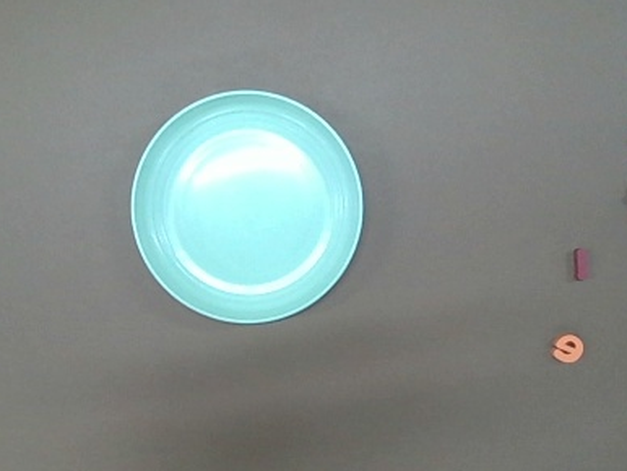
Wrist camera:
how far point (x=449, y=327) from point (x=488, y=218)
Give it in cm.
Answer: 10.3 centimeters.
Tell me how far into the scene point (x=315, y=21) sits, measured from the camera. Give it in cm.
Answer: 55.9 centimeters.
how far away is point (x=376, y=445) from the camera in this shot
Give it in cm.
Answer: 57.6 centimeters.
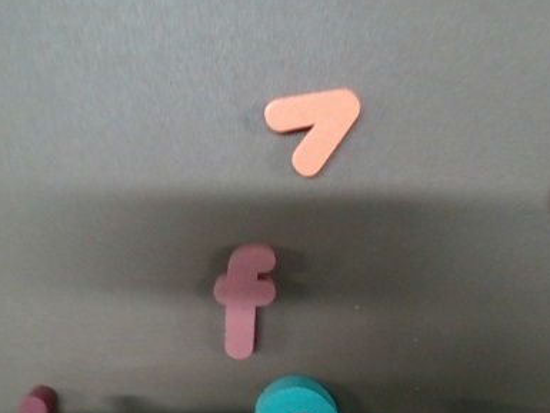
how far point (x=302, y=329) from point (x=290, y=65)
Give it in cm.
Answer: 7.7 centimeters.
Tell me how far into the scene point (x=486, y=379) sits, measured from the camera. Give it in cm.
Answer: 16.9 centimeters.
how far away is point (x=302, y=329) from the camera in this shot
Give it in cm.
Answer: 16.5 centimeters.
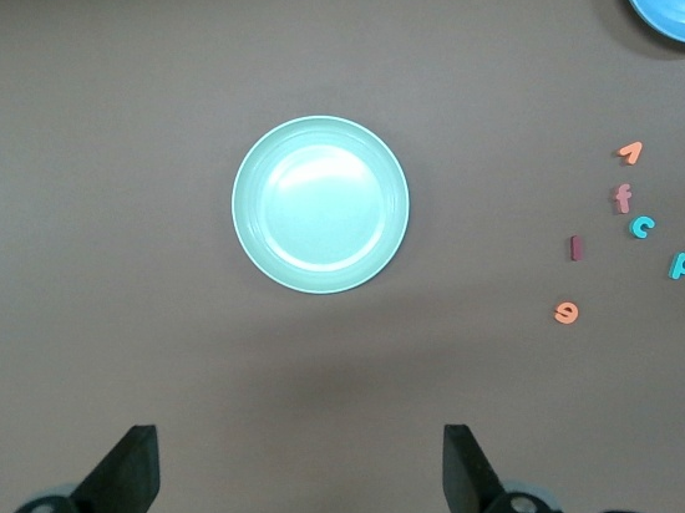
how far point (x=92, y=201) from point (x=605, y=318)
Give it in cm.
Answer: 62.3 centimeters.
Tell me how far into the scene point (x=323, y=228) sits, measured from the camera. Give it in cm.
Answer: 55.8 centimeters.
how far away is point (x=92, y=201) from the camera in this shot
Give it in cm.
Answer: 56.1 centimeters.
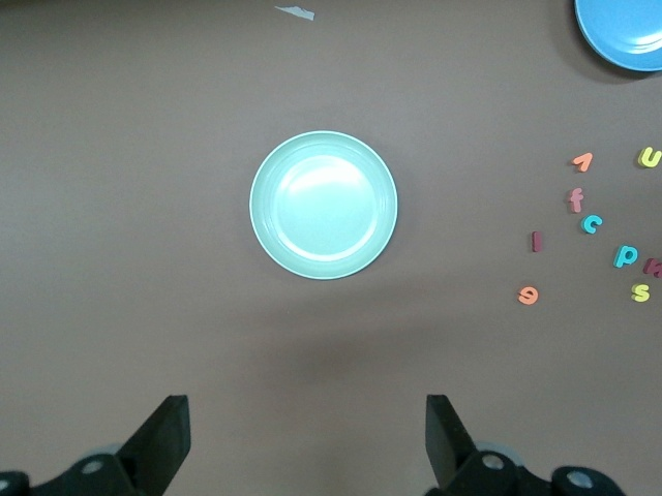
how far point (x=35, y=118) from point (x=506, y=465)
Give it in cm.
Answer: 69.0 centimeters.
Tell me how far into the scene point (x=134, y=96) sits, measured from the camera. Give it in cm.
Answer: 54.9 centimeters.
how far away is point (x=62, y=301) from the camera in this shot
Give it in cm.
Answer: 58.2 centimeters.
